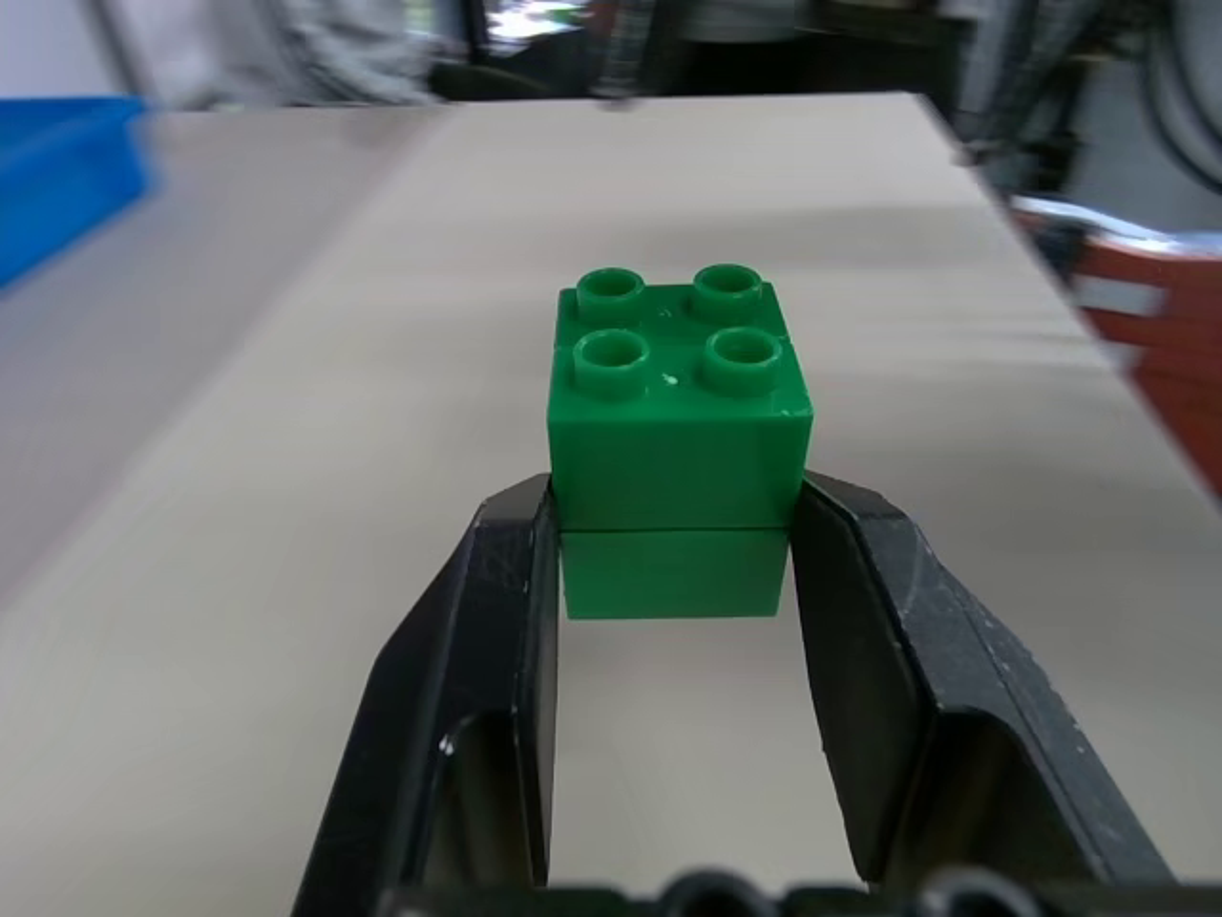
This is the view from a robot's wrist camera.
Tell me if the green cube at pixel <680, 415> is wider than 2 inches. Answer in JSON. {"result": false}
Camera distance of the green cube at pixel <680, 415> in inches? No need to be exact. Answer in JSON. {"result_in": 4}
